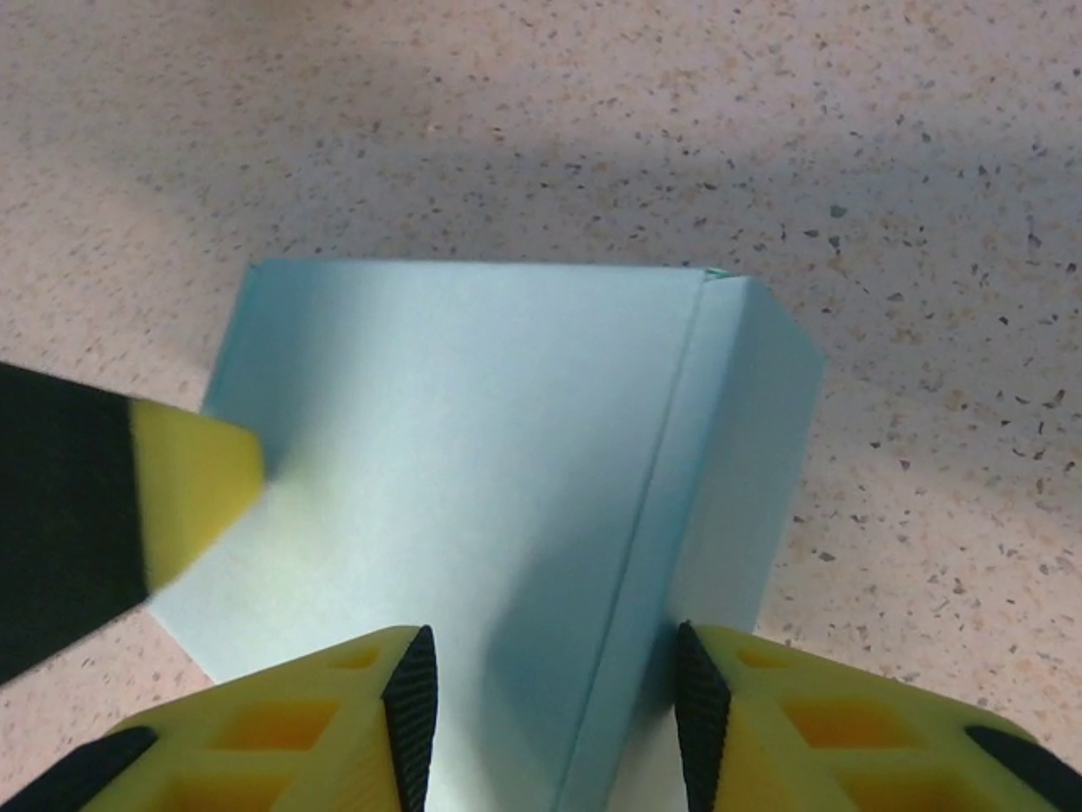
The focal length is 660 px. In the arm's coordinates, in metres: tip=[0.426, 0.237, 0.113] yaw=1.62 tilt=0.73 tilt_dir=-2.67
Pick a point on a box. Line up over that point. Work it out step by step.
Box: pixel (475, 440)
Spot straight below the gripper: (564, 653)
Gap right in the image ≈ -0.018 m
Gap up in the image ≈ 0.034 m
Image right, in the arm's axes = (cos(yaw), sin(yaw)) = (cos(1.62), sin(1.62)) = (-0.049, 0.999)
Image up, in the arm's axes = (-sin(yaw), cos(yaw)) = (-0.999, -0.049)
Move = gap right × image right + gap up × image up = -0.018 × (-0.049, 0.999) + 0.034 × (-0.999, -0.049) = (-0.033, -0.020) m
Goal = tip + move = (0.426, 0.237) + (-0.033, -0.020) = (0.393, 0.217) m
Distance to move = √((-0.033)² + (-0.020)²) = 0.039 m
Lined up to begin with (within 0.02 m)? 0.039 ≥ 0.02, so no
